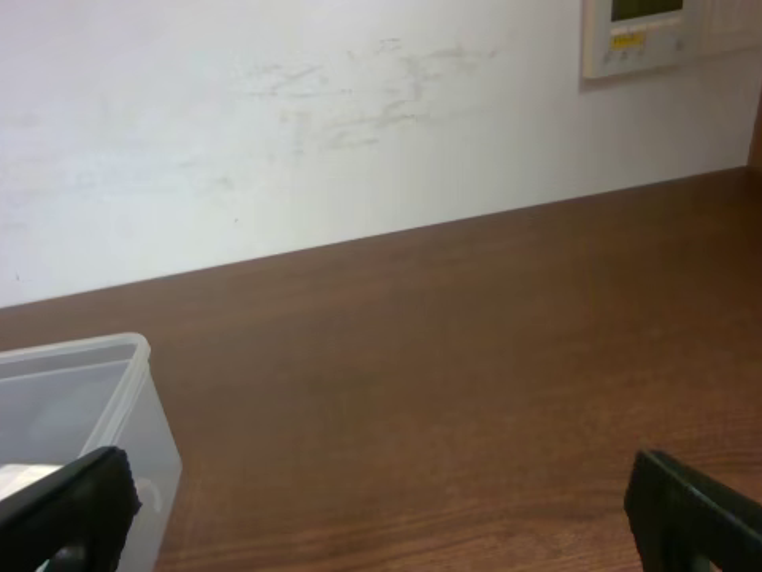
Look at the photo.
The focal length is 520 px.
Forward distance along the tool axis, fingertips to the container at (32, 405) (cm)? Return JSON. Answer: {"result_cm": 17.9}
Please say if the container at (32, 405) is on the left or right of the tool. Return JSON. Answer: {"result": "left"}
